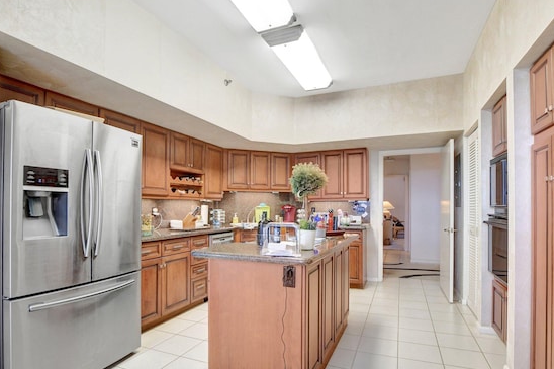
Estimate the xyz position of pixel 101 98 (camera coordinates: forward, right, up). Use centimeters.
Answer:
(277, -157, 77)

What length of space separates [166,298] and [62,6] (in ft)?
8.68

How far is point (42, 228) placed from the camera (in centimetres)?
198

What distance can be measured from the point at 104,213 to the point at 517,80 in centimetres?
316

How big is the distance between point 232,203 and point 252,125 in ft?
4.98

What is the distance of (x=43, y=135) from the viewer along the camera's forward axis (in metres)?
1.96

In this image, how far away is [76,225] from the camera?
2089 millimetres

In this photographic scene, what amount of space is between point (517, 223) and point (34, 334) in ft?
10.6

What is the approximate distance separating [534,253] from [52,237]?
10.4 feet

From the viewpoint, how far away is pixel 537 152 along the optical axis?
1.94m

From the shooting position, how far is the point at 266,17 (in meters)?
2.54

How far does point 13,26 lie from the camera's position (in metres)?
1.85

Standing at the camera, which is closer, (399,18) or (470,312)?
(399,18)

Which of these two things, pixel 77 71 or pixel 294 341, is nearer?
pixel 294 341

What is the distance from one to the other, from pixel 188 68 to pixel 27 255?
221cm

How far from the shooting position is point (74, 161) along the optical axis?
83.0 inches

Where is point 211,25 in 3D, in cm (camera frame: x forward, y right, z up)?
(287, -61, 148)

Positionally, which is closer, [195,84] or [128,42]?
[128,42]

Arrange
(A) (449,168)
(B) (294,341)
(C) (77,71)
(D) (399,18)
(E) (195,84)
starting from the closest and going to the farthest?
1. (B) (294,341)
2. (C) (77,71)
3. (D) (399,18)
4. (E) (195,84)
5. (A) (449,168)

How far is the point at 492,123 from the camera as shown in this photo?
9.47 ft

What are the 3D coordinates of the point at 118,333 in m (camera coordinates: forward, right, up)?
(2.35, -1.25, -1.18)

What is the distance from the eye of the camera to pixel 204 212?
4518 millimetres

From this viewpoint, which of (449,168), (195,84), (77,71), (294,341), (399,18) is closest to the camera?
(294,341)
